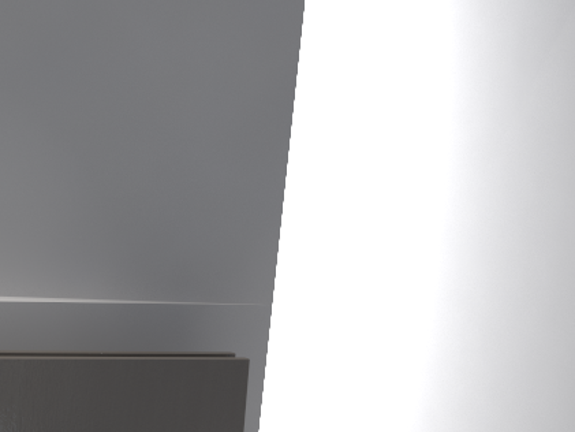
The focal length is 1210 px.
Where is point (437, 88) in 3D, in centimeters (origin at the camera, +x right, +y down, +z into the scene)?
(47, -40, 379)

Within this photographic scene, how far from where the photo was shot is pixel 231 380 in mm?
2372

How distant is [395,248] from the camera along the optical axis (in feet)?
12.9

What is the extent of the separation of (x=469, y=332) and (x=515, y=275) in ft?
0.86

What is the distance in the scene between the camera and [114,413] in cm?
226

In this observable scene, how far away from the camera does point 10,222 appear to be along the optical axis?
7.74 feet

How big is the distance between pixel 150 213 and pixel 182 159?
0.13 metres

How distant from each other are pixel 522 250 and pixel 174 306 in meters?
1.26

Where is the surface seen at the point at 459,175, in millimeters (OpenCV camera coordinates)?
(524, -122, 3668)

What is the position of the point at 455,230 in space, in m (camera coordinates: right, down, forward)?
(0.51, 0.04, 3.67)

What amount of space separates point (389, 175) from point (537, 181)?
72 centimetres

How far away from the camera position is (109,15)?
2417 millimetres

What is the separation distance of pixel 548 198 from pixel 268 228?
1023mm

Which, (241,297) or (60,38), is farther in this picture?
(241,297)

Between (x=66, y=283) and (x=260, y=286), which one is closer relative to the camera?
(x=66, y=283)

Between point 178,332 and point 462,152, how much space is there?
4.69ft

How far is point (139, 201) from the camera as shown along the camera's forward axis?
8.15ft

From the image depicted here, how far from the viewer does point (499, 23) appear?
355 centimetres

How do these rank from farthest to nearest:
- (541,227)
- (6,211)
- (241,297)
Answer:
1. (541,227)
2. (241,297)
3. (6,211)

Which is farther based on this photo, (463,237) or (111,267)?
(463,237)

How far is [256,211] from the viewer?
2618 millimetres

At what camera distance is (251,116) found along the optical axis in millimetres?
2594

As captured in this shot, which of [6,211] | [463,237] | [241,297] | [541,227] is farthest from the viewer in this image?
[463,237]
